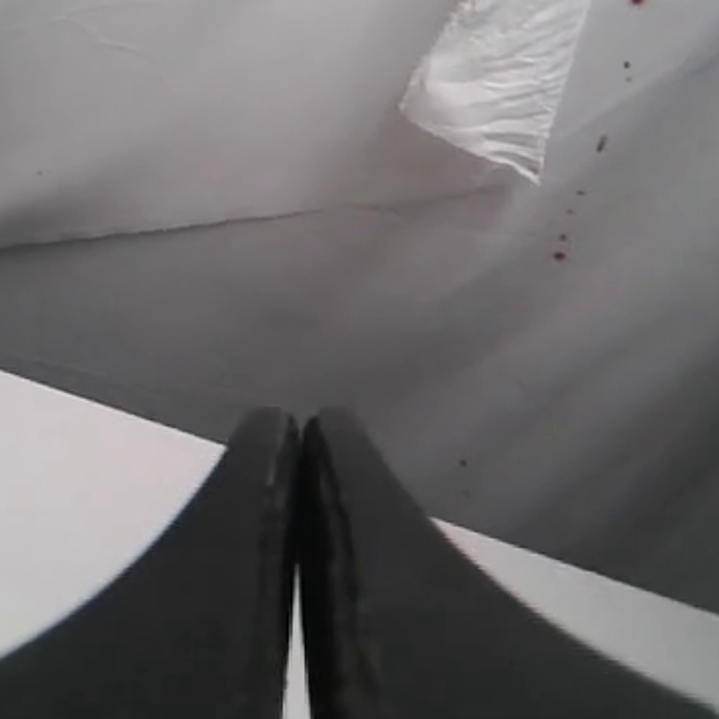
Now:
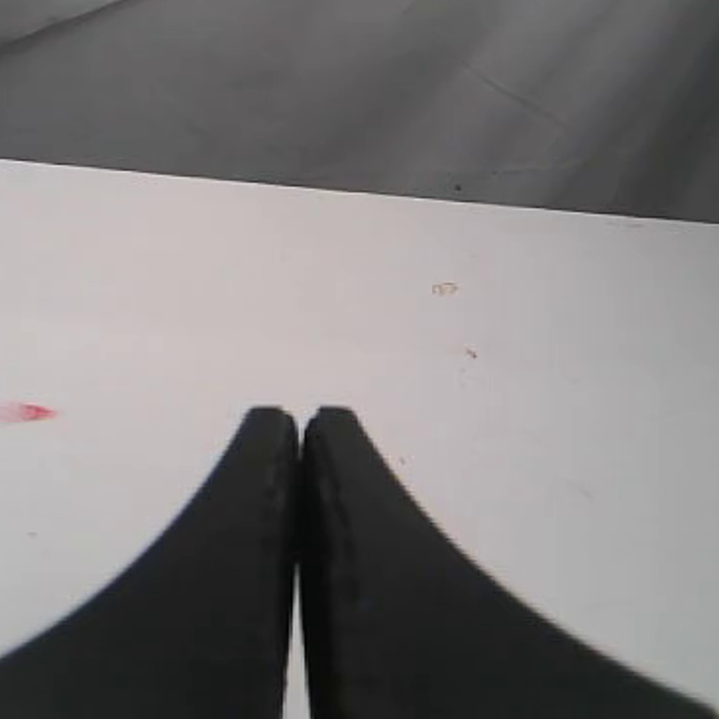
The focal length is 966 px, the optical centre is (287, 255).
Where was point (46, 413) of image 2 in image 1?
out of view
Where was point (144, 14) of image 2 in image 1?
[202, 244]
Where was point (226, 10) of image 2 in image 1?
[279, 258]
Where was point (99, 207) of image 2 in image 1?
[115, 465]
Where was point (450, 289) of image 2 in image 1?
hidden
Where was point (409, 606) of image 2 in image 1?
on the gripper
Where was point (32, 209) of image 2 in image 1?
[52, 455]
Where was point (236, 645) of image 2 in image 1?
on the gripper
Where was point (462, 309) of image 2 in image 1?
hidden
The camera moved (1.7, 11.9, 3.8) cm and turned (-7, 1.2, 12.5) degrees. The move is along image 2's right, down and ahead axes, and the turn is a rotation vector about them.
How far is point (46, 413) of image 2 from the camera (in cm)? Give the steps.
Same point in image 1: out of view, so can't triangulate
Depth ≈ 44.7 cm
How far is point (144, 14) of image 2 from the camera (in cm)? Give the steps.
Same point in image 1: (202, 244)
Lens distortion: small
Without the rotation = (202, 244) rotated by (7, -1.2, -12.5) degrees = (168, 147)
Shift in y = 147 - 14 = 133 px
Pixels from centre = 147 - 255 = -108 px
Depth = (focal length * move down - pixels from centre * move ahead) / shift = (966 * 11.9 - (-108) * 3.8) / 133 = (11495.4 - (-410.4)) / 133 = 11905.8 / 133 = 89.5 cm
